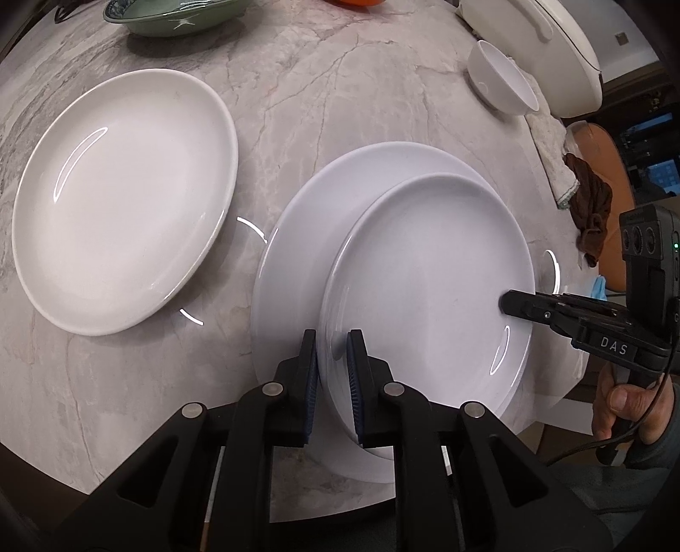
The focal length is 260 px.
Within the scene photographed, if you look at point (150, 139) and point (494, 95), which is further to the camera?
point (494, 95)

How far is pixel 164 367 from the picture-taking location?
0.11m

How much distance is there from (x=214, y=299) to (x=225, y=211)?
47 mm

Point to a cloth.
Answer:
(552, 170)

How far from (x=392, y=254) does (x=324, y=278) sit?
42mm

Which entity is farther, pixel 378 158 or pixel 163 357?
pixel 378 158

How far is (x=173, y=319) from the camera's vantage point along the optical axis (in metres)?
0.12

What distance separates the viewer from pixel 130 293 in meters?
0.11

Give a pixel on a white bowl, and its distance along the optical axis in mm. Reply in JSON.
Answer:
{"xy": [503, 80], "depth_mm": 171}

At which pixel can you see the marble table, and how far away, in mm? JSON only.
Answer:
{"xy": [341, 97], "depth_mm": 162}

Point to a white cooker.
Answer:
[539, 41]

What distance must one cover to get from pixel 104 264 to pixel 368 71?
9.46 inches

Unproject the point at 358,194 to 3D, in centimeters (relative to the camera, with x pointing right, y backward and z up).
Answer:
(1.4, -13.5, 4.1)

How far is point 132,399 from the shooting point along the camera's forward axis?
105 mm

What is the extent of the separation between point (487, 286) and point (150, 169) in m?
0.24

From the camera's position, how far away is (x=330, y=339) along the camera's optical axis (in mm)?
122

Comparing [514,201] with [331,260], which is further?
[514,201]

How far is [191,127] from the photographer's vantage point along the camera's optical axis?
0.12m

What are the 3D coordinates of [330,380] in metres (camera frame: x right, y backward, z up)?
(0.000, -0.119, -0.051)

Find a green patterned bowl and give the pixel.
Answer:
[174,16]

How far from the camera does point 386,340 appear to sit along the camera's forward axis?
0.14 meters

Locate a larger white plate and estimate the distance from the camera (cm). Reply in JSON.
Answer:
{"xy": [298, 255], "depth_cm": 12.3}

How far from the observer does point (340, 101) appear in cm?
16.2
